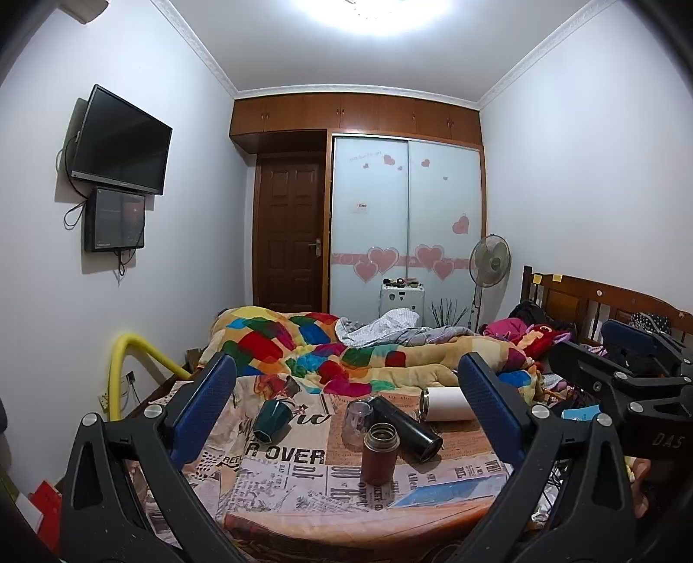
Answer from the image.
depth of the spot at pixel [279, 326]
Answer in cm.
It's 115 centimeters away.
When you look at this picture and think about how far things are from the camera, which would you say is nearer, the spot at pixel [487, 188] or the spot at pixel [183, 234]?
The spot at pixel [183, 234], it seems.
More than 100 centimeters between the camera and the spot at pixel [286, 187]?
Yes.
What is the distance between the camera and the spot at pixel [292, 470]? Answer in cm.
Looks like 40 centimeters.
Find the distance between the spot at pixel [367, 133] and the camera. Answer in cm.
Close to 224 centimeters.
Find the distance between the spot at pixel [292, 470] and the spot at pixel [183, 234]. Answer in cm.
About 183 centimeters apart.
